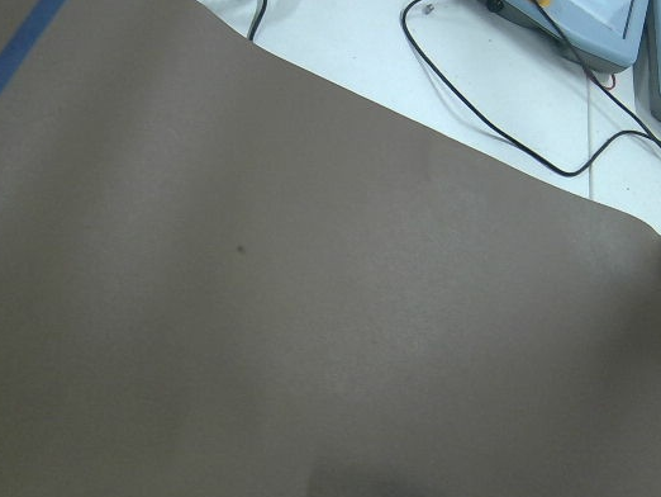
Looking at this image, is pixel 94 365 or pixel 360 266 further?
pixel 360 266

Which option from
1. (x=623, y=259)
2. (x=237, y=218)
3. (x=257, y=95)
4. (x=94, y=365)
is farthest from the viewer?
(x=623, y=259)

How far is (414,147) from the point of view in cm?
32.2

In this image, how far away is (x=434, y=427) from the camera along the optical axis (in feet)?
0.837

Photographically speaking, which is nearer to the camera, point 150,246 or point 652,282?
point 150,246

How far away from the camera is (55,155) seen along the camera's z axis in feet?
0.788

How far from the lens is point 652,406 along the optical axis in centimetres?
30.8

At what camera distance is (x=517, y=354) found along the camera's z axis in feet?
0.949

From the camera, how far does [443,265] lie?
0.295 meters

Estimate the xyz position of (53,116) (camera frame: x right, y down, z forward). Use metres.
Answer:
(-0.118, -0.057, 0.247)

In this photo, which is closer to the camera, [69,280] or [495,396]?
[69,280]

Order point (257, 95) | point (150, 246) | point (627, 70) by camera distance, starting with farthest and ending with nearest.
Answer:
1. point (627, 70)
2. point (257, 95)
3. point (150, 246)

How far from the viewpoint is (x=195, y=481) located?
8.23 inches

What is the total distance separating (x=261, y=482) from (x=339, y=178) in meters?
0.146

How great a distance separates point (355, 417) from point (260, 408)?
41mm

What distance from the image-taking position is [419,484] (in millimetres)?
242

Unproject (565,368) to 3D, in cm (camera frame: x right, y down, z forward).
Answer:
(11.6, 5.9, 29.7)

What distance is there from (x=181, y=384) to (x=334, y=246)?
9.5cm

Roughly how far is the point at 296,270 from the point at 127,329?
0.252ft

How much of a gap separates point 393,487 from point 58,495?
0.124 metres

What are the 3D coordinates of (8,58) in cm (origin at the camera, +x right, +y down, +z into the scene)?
(-14.0, -8.2, 25.0)

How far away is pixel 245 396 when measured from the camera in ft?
0.751

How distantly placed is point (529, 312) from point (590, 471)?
0.077 m
